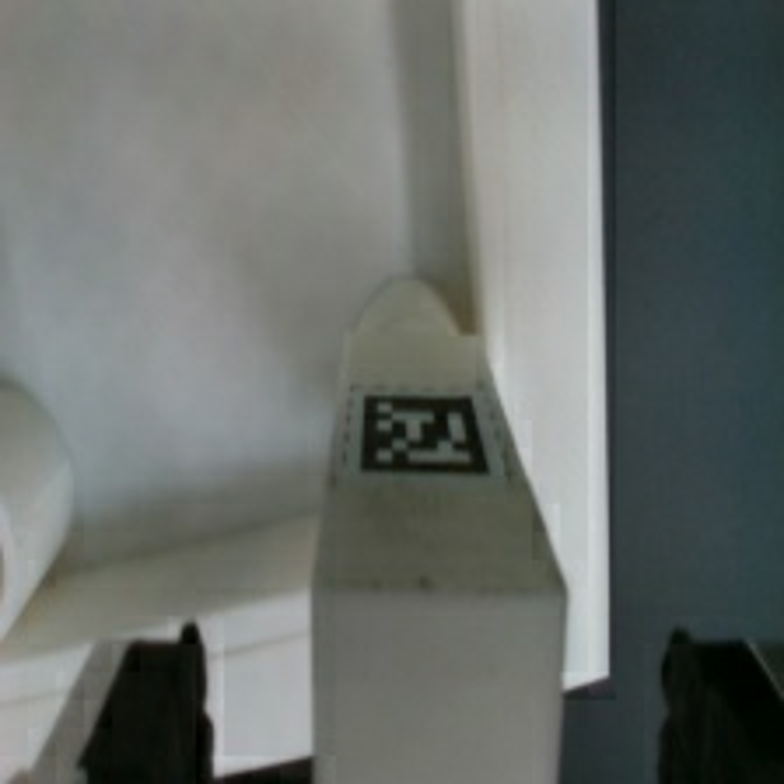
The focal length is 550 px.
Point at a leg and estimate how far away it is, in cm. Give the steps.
Position in the image: (435, 526)
Edges: (320, 532), (547, 532)
Apparent span = 547 − 320 = 227 px
True span ≈ 3.1 cm
Distance from the camera = focal length × true span / apparent span = 550 × 3.1 / 227 = 7.5 cm
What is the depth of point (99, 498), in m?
0.159
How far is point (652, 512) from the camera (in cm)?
16.7
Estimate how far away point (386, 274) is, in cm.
14.9
